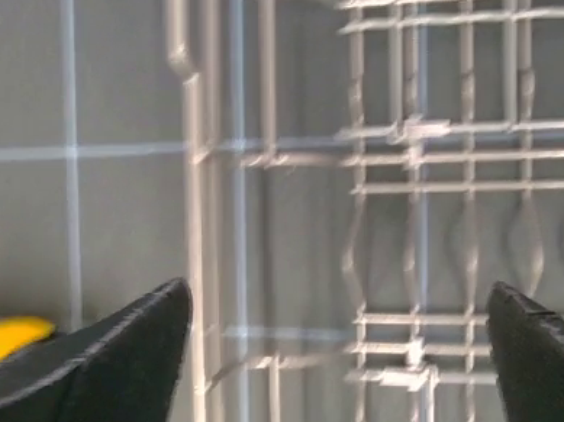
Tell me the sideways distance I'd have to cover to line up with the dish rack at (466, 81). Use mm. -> 63 right
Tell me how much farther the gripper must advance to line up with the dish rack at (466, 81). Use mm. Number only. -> 163
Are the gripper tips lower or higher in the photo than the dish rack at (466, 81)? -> lower
